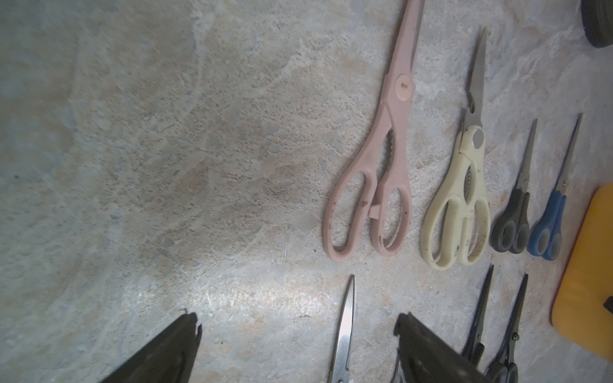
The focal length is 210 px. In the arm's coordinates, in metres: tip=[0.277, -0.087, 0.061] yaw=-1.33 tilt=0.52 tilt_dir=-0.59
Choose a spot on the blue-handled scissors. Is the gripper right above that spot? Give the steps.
Blue-handled scissors: at (546, 237)
Spot straight below the gripper: (269, 273)
Gap right in the image ≈ 0.337 m
Gap up in the image ≈ -0.011 m (measured in the arm's xy plane; from this camera angle, the point appears above the landing spot)
Image right, in the arm's axes = (cos(yaw), sin(yaw)) = (cos(-1.33), sin(-1.33)) = (0.238, -0.971)
Image up, in the arm's axes = (-sin(yaw), cos(yaw)) = (0.971, 0.238)
Move = gap right * image right + gap up * image up = 0.337 * (0.238, -0.971) + (-0.011) * (0.971, 0.238) = (0.070, -0.330) m
New position = tip + move = (0.277, -0.087) + (0.070, -0.330) = (0.347, -0.417) m
Length of the move = sqrt(0.070^2 + (-0.330)^2) = 0.337 m
Lined up (within 0.02 m)? 0.337 >= 0.02, so no
